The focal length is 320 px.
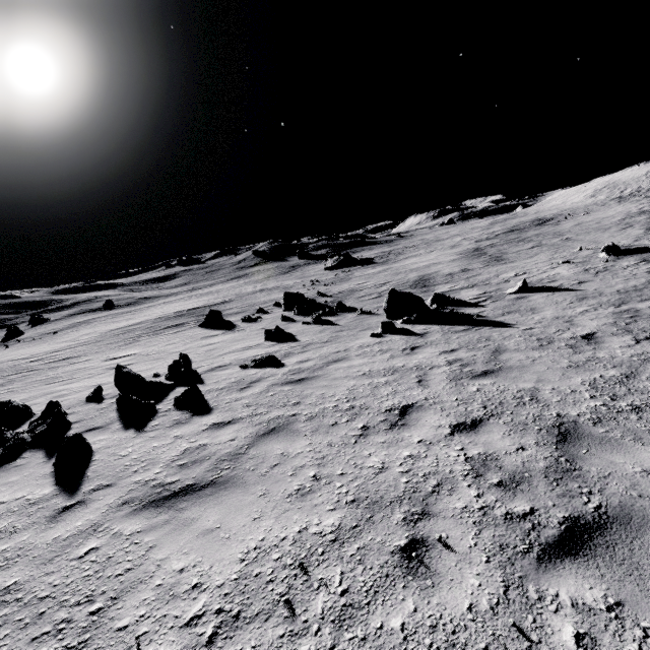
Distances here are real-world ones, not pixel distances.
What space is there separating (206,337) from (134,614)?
16328 millimetres

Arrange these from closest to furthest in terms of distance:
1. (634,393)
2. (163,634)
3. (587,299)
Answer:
(163,634)
(634,393)
(587,299)

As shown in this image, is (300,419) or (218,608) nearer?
(218,608)

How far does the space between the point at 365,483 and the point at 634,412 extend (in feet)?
12.8

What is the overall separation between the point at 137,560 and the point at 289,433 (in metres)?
2.51

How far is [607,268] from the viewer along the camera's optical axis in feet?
52.7

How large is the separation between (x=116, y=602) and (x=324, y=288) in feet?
94.7

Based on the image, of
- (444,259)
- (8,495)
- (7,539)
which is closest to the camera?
(7,539)

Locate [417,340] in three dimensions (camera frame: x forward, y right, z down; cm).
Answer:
(1014, 290, 49)

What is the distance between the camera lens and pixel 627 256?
17938 mm

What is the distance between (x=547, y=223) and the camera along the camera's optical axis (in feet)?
157

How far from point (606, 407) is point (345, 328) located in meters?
10.00

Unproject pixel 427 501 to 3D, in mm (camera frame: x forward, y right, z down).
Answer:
(3316, 1042, 1798)

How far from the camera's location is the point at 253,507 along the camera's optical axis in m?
3.57

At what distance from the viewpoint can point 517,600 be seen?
2.26 metres

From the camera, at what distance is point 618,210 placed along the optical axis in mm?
43500

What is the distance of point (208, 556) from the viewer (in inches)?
117

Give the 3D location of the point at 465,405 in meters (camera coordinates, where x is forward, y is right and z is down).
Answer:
(5.29, 2.29, 1.31)

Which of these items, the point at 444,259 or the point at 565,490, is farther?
the point at 444,259

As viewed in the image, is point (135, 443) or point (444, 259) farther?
point (444, 259)

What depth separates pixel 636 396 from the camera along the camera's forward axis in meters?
4.89

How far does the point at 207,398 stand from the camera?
296 inches

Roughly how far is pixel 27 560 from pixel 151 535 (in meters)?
1.19
